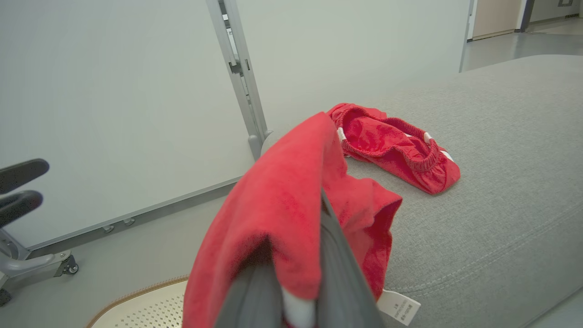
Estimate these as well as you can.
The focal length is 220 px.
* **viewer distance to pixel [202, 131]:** 0.800 m
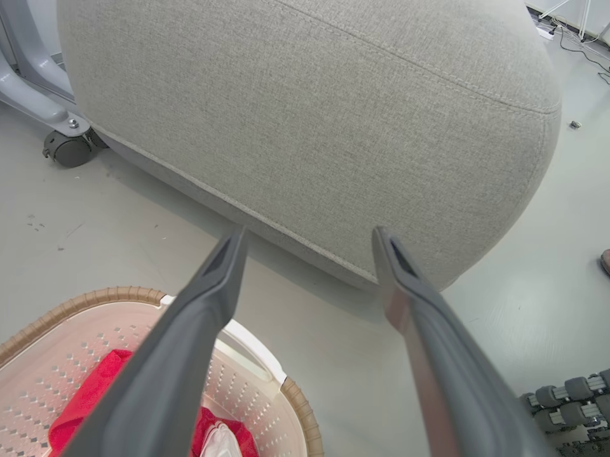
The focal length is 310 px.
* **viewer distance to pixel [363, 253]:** 0.333 m
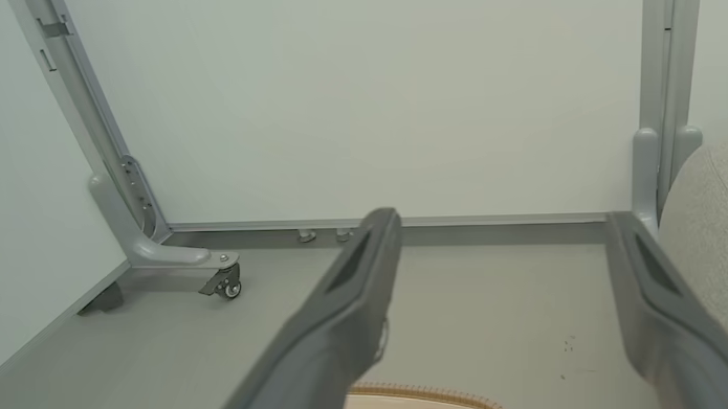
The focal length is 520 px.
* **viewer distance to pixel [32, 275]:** 0.907 m
